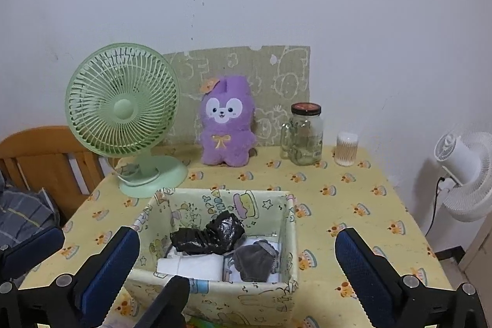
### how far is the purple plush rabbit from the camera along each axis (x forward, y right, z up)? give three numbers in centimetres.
(55.7, -2.4, 12.2)

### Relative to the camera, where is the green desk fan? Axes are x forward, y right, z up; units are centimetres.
(35.4, -18.8, 11.1)

